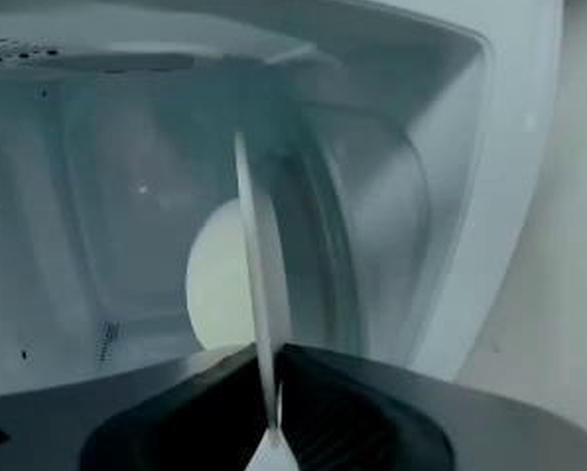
the spot at column 262, row 302 depth value - 10.3 centimetres
the spot at column 132, row 196 depth value - 26.3 centimetres
the spot at column 44, row 259 depth value - 20.2 centimetres
the spot at column 65, row 172 depth value - 22.3 centimetres
the spot at column 452, row 239 depth value - 7.7 centimetres
